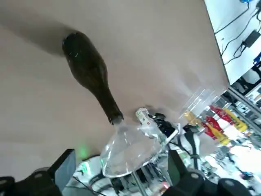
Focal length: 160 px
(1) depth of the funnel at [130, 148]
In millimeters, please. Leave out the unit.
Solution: 283
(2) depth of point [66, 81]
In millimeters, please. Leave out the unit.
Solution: 535
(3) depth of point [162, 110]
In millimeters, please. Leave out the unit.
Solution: 1021
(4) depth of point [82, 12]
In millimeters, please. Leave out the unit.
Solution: 414
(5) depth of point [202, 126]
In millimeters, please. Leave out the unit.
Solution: 1149
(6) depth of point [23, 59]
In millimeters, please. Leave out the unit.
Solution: 424
